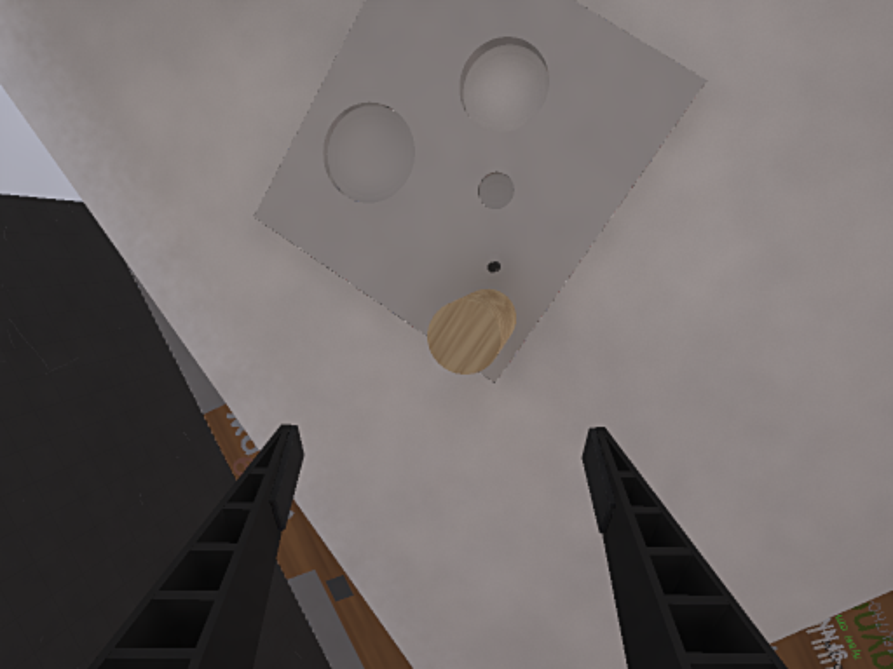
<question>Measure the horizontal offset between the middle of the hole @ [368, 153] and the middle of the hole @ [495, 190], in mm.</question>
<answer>63</answer>
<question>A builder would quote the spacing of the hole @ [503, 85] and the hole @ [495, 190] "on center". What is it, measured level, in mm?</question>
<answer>45</answer>
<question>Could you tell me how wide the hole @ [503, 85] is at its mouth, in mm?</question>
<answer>39</answer>
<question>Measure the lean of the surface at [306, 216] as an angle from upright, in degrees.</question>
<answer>90</answer>
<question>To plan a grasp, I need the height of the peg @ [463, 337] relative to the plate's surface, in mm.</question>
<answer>60</answer>
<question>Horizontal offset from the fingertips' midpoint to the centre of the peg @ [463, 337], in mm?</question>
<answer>17</answer>
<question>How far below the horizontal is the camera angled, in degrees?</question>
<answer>75</answer>
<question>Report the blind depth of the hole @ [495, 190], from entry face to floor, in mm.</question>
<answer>4</answer>
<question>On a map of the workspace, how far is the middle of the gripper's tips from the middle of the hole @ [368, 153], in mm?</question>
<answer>111</answer>
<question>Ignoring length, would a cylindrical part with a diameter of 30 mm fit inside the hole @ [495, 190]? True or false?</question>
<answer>false</answer>
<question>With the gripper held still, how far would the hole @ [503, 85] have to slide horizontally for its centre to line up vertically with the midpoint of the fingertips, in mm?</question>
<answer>118</answer>
